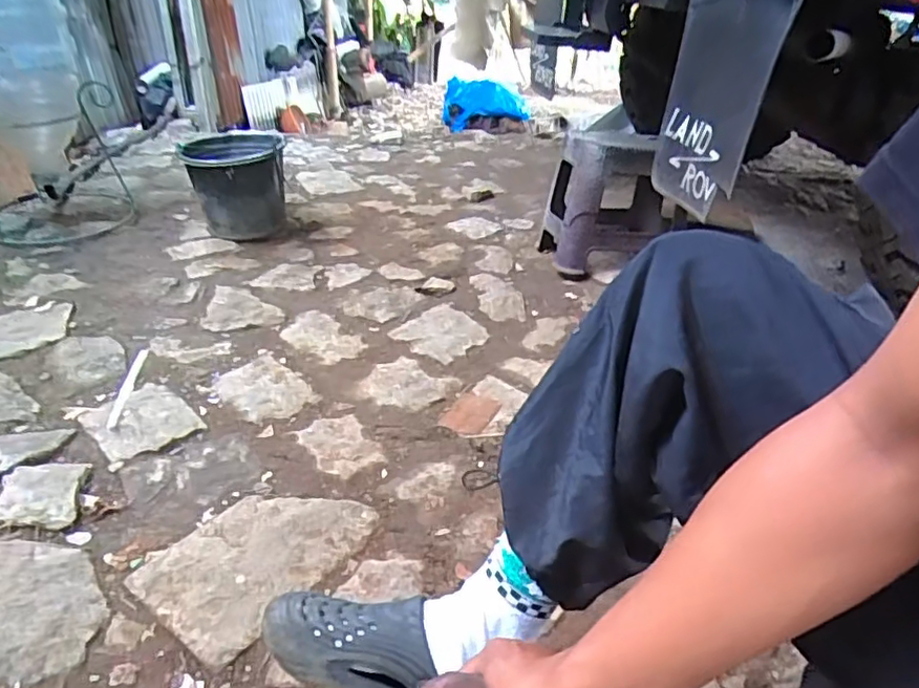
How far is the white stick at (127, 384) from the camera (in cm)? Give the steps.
Edge pixels: (145, 348), (107, 429)
Physical span ≈ 15.2 cm
Apparent span = √((145 - 107)² + (429 - 348)²) = 89 px
Focal length ≈ 630 px
Distance = focal length · physical span / apparent span = 630 · 15.2 / 89 = 107.6 cm
